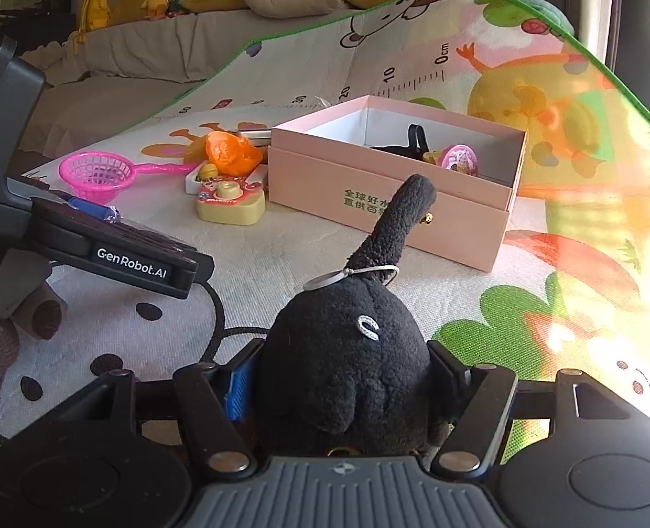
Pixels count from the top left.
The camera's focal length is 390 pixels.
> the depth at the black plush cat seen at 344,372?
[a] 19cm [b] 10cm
b
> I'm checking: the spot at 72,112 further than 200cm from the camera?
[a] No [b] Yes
a
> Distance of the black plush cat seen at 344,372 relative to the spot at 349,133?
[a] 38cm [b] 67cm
a
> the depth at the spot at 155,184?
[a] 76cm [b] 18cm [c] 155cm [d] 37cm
d
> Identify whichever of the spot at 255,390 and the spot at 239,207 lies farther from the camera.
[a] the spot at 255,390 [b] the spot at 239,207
b
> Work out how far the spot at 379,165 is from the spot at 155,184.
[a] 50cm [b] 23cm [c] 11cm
b
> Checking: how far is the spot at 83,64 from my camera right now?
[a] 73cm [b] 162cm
b
